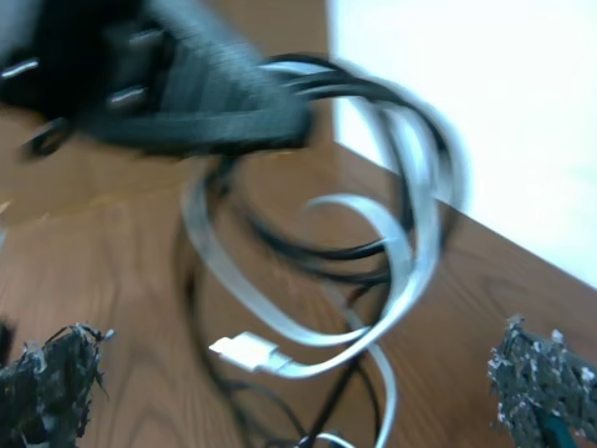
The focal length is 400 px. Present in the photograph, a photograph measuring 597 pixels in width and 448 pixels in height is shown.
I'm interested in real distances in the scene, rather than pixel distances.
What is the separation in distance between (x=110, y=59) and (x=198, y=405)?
15.64 inches

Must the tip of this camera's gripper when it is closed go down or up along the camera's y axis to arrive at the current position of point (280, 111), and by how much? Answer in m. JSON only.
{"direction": "up", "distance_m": 0.073}

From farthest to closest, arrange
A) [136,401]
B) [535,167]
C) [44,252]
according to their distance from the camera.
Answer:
[44,252] → [535,167] → [136,401]

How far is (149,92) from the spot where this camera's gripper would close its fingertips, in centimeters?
10.7

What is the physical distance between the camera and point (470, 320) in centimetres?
50.8

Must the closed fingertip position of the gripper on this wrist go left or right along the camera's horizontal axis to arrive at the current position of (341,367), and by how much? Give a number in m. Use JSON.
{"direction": "right", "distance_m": 0.052}

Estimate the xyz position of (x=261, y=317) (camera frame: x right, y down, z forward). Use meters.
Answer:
(-0.050, 0.127, 0.545)

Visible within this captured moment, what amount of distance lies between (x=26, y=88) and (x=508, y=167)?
0.625m

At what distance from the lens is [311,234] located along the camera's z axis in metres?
0.710

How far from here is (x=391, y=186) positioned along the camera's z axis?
2.731ft

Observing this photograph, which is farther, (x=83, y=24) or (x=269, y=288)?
(x=269, y=288)

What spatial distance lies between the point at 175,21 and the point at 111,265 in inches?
24.74

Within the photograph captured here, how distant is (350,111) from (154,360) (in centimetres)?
72.0

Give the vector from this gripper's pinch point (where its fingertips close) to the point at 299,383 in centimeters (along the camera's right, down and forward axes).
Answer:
(0.4, 14.4, 35.7)

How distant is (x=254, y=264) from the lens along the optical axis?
2.129ft

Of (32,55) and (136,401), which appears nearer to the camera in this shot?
(32,55)

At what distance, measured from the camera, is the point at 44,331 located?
558 mm

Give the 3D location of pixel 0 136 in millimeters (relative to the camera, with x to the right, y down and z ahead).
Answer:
(-583, -172, 763)

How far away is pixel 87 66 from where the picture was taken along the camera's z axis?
0.140m

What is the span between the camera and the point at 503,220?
646 mm

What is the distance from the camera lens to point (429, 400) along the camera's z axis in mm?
420

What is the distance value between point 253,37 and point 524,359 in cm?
91.3

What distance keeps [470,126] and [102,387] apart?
2.105ft

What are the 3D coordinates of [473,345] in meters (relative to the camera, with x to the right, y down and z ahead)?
(0.203, 0.141, 0.474)

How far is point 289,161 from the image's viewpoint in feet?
3.249

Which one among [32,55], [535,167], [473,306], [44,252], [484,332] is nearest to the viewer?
[32,55]

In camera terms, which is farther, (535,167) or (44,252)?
(44,252)
